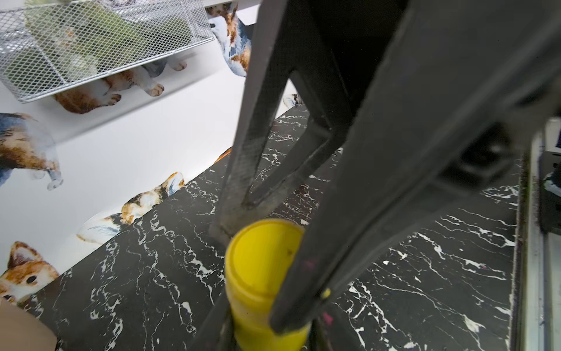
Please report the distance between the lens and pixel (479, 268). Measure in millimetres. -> 280 millimetres
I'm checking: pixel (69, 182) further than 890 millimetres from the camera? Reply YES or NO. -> NO
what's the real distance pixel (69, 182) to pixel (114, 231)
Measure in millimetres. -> 164 millimetres
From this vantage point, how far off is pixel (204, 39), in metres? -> 0.507 metres
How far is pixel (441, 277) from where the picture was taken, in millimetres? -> 284 millimetres
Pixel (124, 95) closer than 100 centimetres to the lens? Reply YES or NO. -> YES
